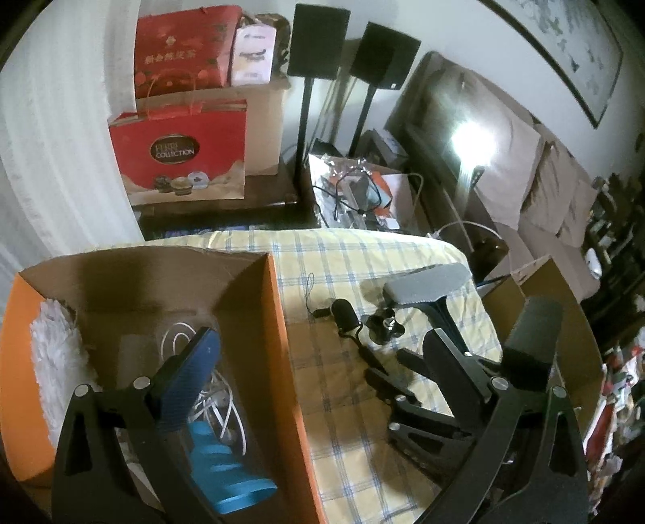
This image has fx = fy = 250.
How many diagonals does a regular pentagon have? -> A regular pentagon has five diagonals.
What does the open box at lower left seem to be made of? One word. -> Cardboard
Estimate the camera's range to the point at (244, 190). -> around 581 millimeters
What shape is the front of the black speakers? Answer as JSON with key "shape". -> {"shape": "rectangle"}
What distance is the point at (209, 273) from the camera at? -> around 197 millimeters
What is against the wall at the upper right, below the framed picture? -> A couch with cushions
Tell me whether the point at (257, 139) is closer to the camera than the open orange box seen at (281, 362). -> no
